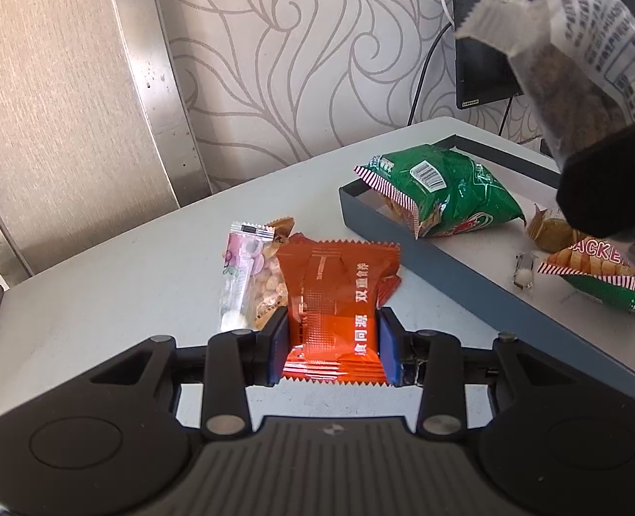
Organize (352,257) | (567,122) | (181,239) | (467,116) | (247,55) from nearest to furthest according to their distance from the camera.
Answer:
(567,122) < (352,257) < (181,239) < (247,55) < (467,116)

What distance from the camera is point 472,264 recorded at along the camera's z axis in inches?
11.20

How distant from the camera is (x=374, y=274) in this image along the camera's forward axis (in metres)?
0.150

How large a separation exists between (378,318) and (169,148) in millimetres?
421

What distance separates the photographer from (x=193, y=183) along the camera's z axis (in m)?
0.497

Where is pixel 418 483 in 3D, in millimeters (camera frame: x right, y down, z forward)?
(15, 35, 47)

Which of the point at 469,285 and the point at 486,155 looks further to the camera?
the point at 486,155

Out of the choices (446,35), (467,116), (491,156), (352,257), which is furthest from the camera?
(467,116)

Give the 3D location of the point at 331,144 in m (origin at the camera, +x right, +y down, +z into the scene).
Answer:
(0.024, -0.198, 0.622)

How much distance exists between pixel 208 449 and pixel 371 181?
0.982 feet

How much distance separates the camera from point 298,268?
15.5 centimetres

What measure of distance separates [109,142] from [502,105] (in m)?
0.799

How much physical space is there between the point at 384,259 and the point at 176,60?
1.523ft

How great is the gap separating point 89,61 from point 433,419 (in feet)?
1.664

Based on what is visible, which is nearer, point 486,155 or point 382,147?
point 486,155

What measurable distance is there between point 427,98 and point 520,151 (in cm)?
28.1

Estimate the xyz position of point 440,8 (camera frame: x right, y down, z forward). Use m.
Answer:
(0.226, -0.463, 0.543)

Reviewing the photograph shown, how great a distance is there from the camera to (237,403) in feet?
0.230

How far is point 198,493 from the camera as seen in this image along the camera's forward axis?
4.5 centimetres

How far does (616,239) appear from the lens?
0.059 metres

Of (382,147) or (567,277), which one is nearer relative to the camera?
(567,277)

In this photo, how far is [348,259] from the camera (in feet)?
0.509

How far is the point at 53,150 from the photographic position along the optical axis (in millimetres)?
390
